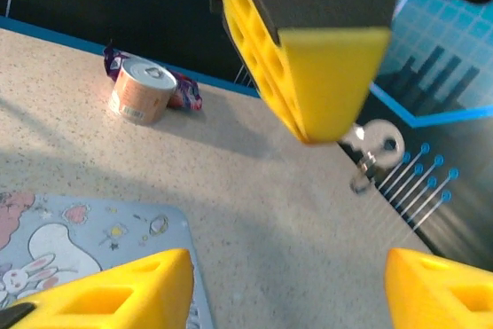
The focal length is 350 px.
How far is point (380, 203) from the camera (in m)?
0.67
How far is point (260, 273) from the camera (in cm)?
37.2
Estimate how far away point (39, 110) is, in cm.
40.0
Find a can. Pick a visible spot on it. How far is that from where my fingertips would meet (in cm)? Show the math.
Where the fingertips would meet: pixel (288, 266), depth ≈ 9.3 cm
Can: pixel (144, 87), depth ≈ 45.0 cm
Ahead = object depth - fingertip depth = 45.0 - 9.3 = 35.7 cm
Right of the fingertips ≈ -18.1 cm
Down from the fingertips ≈ -10.0 cm
Distance = sqrt(ahead^2 + right^2 + down^2) = sqrt(35.7^2 + (-18.1)^2 + (-10.0)^2) = 41.3 cm
